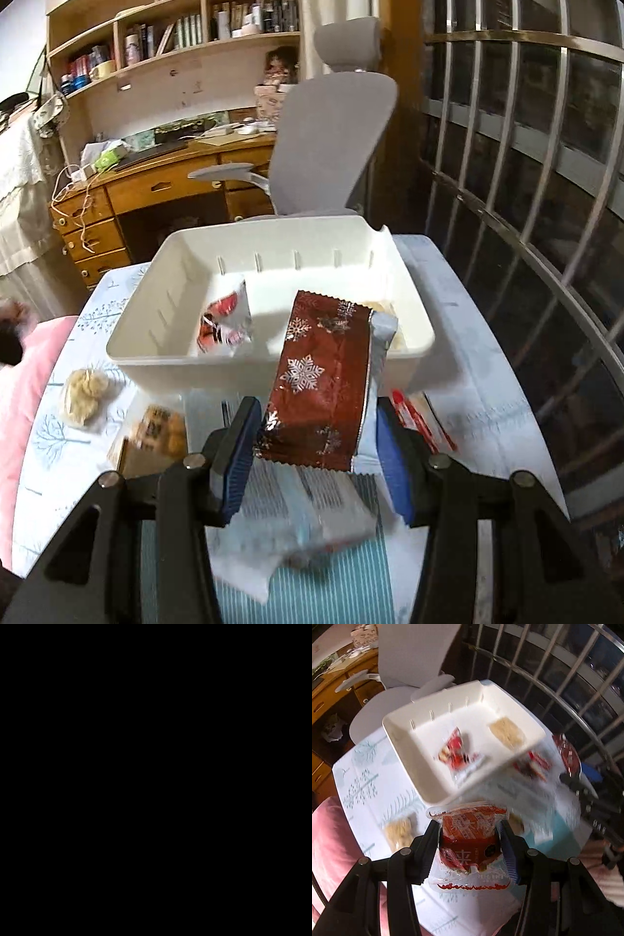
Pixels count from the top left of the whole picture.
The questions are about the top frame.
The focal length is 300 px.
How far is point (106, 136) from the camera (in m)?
1.098
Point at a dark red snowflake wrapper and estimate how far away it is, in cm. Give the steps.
Position in the image: (322, 381)
Opposite edges: (276, 372), (365, 395)
Size in the image = sqrt((365 - 276)^2 + (395 - 372)^2) = 92 px
True size: about 3.5 cm
Depth = focal length * true size / size in the image = 300 * 3.5 / 92 = 11.4 cm
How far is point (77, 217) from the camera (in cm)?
91.8
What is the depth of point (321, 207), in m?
0.756
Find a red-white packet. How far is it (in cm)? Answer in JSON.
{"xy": [225, 322], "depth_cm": 29.7}
